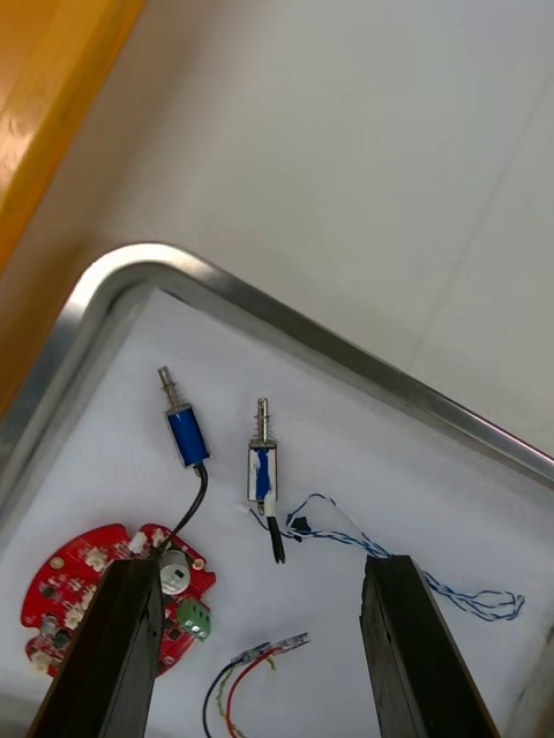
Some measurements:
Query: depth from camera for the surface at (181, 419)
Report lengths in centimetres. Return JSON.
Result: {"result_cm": 22.8}
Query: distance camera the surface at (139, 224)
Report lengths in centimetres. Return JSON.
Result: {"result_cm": 23.8}
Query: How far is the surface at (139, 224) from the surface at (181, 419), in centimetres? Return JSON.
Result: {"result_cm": 10.4}
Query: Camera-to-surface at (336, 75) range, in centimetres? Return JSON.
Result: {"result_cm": 25.2}
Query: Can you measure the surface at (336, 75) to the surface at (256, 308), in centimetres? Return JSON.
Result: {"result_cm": 14.6}
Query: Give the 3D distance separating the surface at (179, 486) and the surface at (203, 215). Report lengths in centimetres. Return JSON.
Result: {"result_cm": 14.6}
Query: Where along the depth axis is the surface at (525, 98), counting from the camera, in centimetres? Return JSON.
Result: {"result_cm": 27.2}
